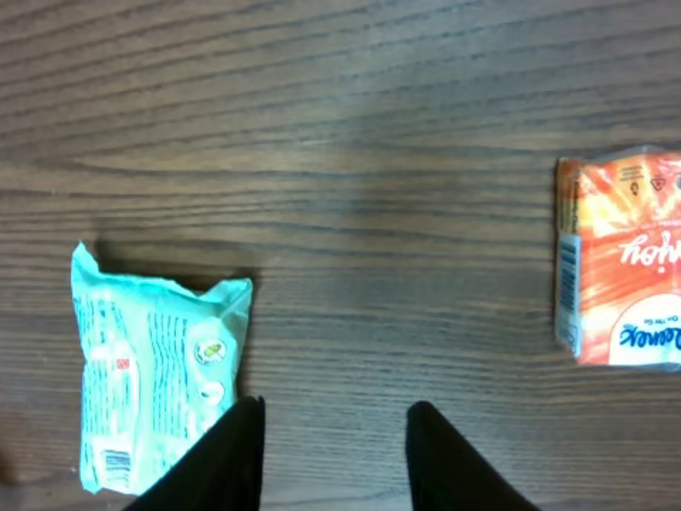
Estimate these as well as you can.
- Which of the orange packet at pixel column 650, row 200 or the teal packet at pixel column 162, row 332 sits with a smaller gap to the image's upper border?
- the orange packet
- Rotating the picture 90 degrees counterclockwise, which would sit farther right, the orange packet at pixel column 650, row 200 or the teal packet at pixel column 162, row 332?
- the teal packet
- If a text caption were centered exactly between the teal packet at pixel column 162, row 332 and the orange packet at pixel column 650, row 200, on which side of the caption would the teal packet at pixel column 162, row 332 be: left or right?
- left
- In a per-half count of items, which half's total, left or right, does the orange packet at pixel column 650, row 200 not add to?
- left
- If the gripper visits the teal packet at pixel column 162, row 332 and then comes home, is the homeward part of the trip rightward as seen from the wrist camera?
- yes
